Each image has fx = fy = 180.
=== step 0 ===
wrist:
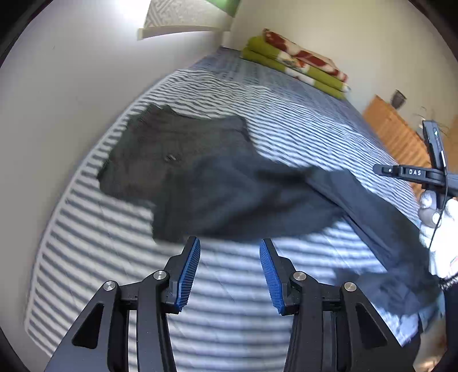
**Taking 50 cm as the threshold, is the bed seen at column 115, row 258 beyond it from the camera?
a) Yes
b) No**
b

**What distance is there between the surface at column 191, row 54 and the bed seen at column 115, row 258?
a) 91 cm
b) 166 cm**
a

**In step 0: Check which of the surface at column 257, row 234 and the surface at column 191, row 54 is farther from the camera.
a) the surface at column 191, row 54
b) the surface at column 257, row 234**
a

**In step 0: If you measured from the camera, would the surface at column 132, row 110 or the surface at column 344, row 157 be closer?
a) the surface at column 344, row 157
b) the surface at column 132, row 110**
b

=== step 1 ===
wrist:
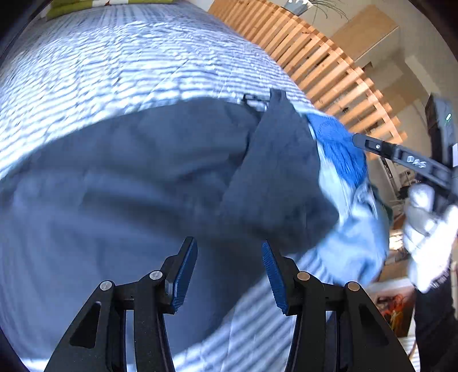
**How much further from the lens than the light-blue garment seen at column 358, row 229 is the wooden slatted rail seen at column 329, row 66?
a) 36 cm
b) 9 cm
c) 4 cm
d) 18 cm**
d

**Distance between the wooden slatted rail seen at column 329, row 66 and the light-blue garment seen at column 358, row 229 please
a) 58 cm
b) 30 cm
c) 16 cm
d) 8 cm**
a

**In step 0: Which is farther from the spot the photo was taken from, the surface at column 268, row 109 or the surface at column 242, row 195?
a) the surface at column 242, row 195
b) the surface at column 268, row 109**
b

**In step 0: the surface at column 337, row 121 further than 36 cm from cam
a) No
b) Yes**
b

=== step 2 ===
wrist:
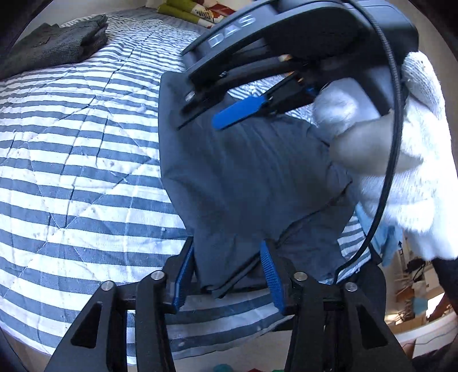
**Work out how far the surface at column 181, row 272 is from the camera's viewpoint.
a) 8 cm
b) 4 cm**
a

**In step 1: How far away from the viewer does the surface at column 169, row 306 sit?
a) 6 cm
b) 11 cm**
a

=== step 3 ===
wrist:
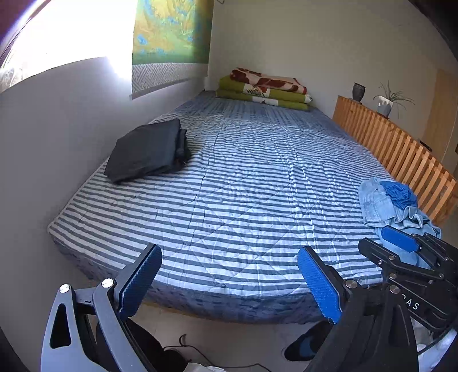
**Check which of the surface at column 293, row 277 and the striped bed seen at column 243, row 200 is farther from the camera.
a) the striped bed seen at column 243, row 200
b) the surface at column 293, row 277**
a

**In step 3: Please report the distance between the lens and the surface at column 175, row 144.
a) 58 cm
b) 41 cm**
a

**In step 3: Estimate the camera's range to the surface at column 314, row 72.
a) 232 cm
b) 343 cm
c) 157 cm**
c

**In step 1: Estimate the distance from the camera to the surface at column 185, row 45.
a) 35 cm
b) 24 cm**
a

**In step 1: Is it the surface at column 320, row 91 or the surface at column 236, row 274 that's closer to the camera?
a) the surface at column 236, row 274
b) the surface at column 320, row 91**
a

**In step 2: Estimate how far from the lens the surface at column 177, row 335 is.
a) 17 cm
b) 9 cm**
b

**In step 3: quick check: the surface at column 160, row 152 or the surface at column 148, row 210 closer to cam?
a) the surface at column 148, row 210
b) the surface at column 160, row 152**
a

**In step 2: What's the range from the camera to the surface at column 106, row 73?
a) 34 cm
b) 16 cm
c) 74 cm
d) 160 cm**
b

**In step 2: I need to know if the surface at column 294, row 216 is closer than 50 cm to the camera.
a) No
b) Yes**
b

